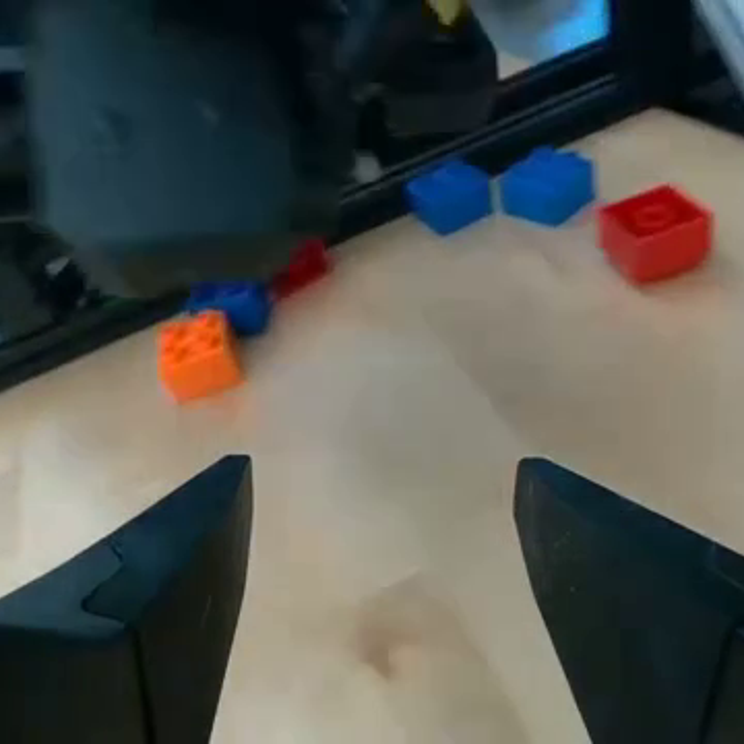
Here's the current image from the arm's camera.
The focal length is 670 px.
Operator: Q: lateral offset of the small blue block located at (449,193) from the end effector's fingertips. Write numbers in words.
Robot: Five centimetres right.
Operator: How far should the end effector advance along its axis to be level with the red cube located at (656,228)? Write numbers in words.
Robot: Sixteen centimetres.
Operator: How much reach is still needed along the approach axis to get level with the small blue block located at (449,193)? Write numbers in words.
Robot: Twenty-four centimetres.
